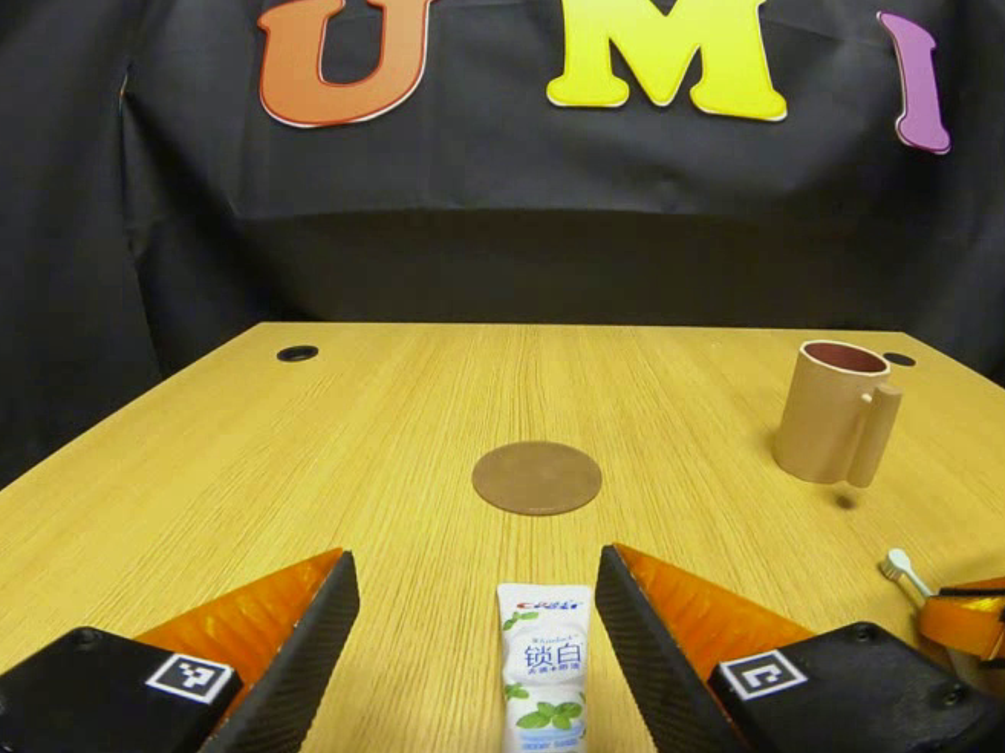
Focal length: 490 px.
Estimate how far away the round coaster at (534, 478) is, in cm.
31.7
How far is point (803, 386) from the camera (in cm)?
28.4
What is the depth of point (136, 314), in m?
0.63
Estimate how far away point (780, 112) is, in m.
0.49
